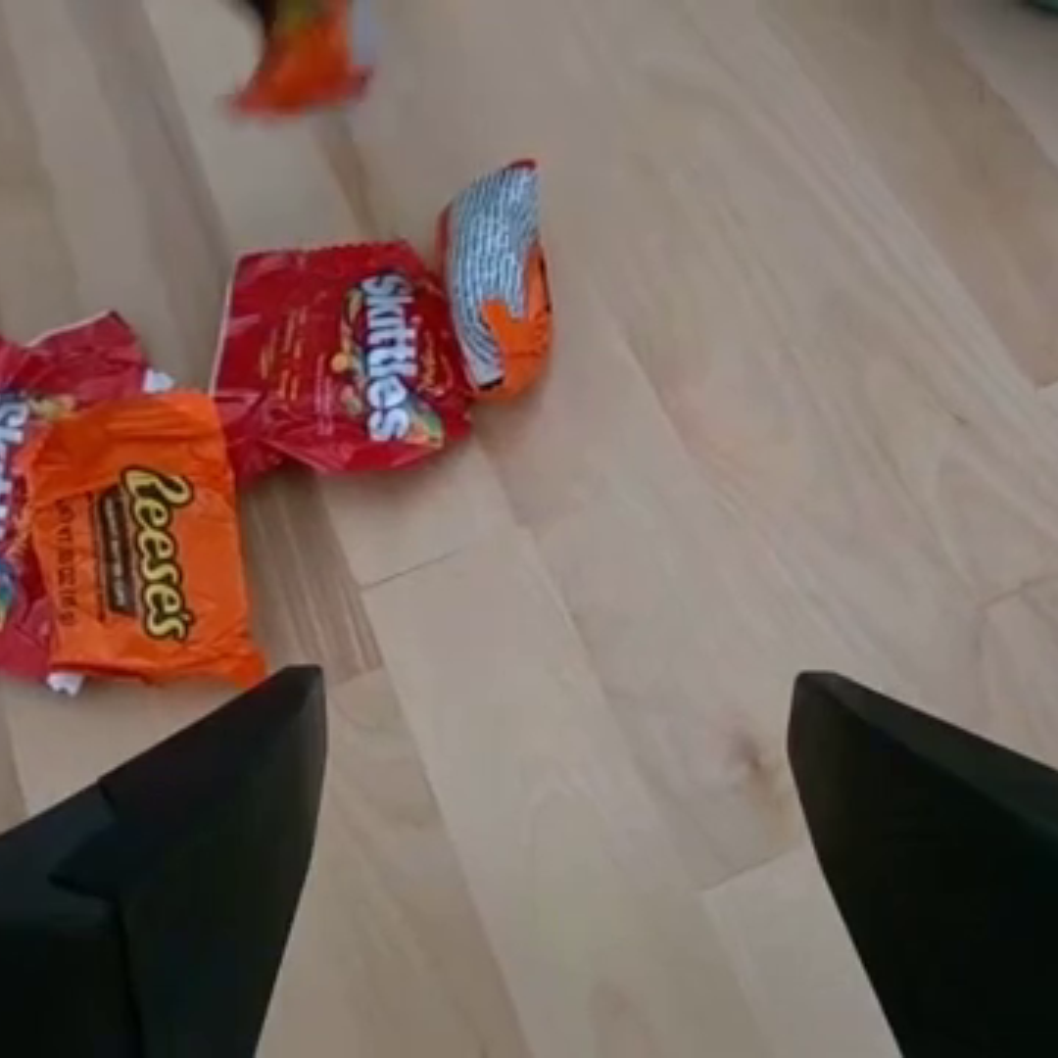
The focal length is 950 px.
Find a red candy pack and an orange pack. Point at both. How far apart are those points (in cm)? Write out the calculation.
Red candy pack: pixel (342, 392), depth ≈ 24.5 cm
Orange pack: pixel (127, 465), depth ≈ 23.0 cm
Offset across the image ≈ 5.4 cm
Depth offset = 24.5 - 23.0 = 1.5 cm
Straight-line distance = √(offset across the image² + depth offset²) = √(5.4² + 1.5²) = 5.6 cm
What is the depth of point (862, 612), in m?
0.232
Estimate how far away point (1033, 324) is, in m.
0.256
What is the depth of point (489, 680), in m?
0.231
